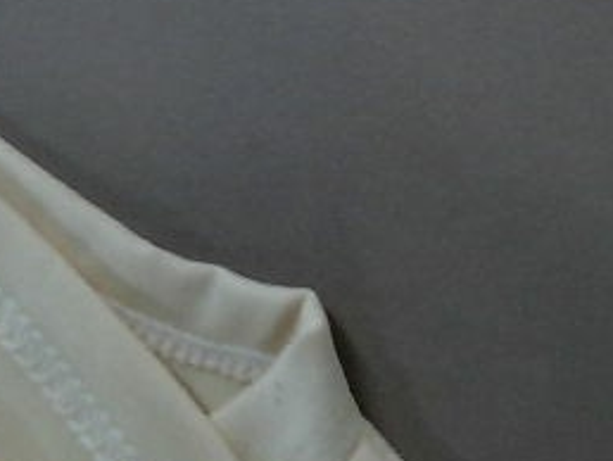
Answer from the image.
From the lens, the surface at 55,428 is about 0.181m away.
From the viewpoint of this photo, the surface at 590,198 is 0.163m away.
From where the picture was taken, the surface at 122,112 is about 0.180m away.
